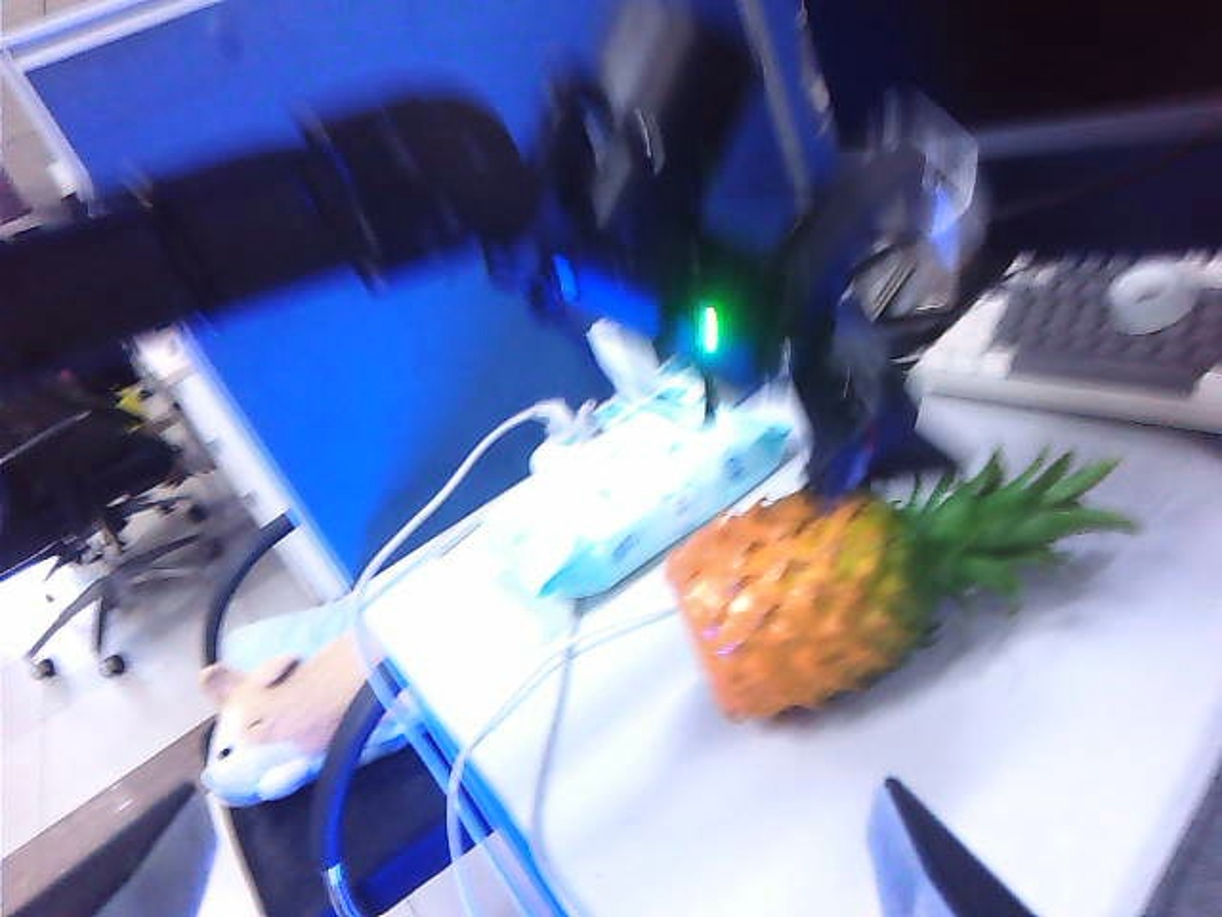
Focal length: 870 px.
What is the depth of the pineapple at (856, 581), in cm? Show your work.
True size ≈ 20.5 cm
Edges: (693, 636), (1082, 506)
Apparent size = sqrt((1082 - 693)^2 + (636 - 506)^2) = 410 px
Depth = focal length * true size / apparent size = 870 * 20.5 / 410 = 43.5 cm
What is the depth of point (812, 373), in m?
0.355
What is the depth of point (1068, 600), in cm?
44.7
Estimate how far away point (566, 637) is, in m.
0.581
